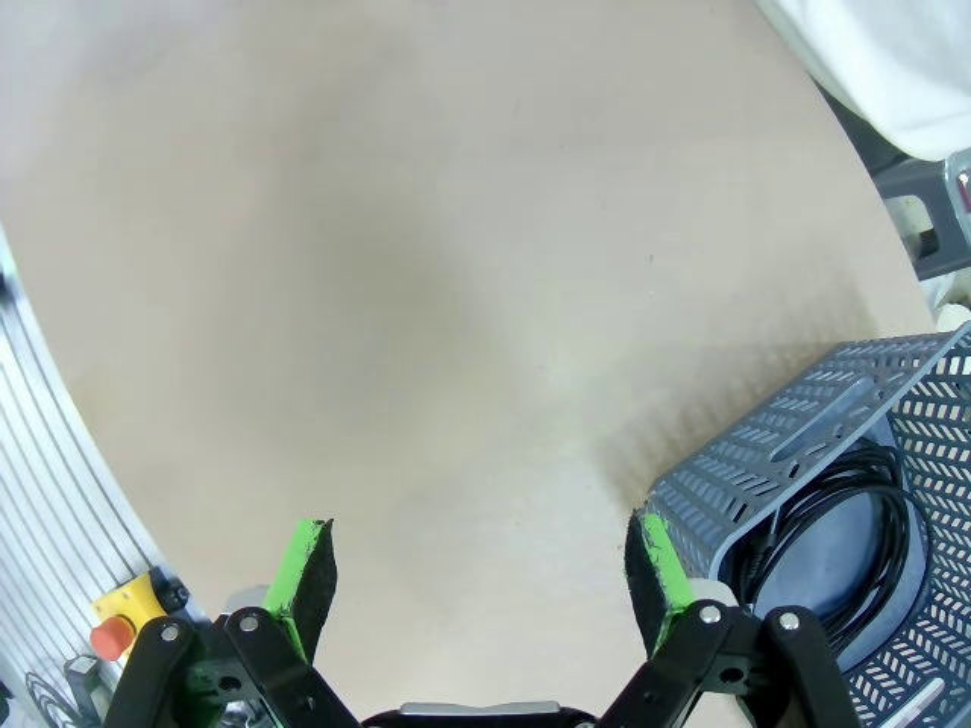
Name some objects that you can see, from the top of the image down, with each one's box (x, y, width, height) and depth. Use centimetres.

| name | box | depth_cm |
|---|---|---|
| gray plastic basket | [646, 325, 325, 401] | 29.4 |
| black coiled cable | [733, 440, 200, 215] | 31.8 |

